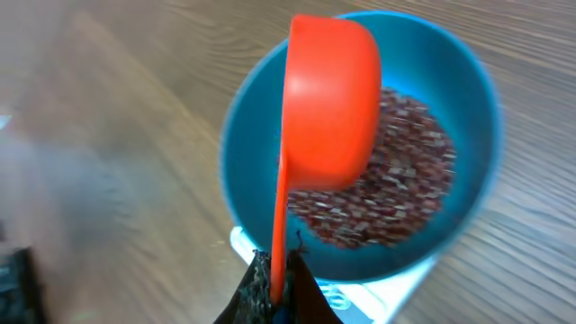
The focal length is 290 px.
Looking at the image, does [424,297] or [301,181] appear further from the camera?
[424,297]

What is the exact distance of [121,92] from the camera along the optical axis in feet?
1.615

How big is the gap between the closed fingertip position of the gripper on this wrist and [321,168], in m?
0.034

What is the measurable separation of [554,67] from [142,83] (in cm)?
50.4

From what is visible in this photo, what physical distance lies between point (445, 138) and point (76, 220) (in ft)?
1.702

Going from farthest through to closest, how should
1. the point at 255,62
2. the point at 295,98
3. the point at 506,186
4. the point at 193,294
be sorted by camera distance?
the point at 255,62
the point at 193,294
the point at 506,186
the point at 295,98

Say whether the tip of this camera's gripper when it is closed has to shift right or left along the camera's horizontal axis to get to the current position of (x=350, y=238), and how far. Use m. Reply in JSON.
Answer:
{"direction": "right", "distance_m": 0.045}

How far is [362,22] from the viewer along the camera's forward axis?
0.187 meters

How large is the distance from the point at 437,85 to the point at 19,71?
2.894ft

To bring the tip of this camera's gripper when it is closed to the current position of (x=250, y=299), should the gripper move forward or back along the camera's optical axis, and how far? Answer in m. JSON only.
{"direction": "back", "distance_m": 0.032}

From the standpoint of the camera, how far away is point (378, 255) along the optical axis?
7.31 inches

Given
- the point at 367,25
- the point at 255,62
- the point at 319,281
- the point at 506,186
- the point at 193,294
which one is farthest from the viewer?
the point at 255,62

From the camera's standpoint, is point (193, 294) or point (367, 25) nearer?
point (367, 25)

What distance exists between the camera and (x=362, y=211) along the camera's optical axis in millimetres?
199

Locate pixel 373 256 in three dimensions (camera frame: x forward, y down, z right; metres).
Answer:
(0.187, 0.061, 0.056)

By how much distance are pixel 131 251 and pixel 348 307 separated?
29.2 centimetres

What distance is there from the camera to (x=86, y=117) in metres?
0.525

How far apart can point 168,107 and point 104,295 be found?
265mm

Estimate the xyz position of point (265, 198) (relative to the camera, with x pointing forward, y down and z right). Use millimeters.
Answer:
(224, 29, -15)

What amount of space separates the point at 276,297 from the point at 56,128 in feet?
2.244

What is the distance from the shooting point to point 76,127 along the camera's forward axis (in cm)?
53.5

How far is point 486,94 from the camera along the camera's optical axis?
14.1cm

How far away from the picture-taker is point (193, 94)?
1.318 ft

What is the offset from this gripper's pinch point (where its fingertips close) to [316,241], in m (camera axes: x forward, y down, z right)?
(0.116, 0.023, 0.022)

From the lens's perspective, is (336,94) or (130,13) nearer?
(336,94)

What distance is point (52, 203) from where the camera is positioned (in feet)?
1.644

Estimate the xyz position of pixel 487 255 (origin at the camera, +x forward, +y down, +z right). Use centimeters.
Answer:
(20.5, 6.7, 14.3)
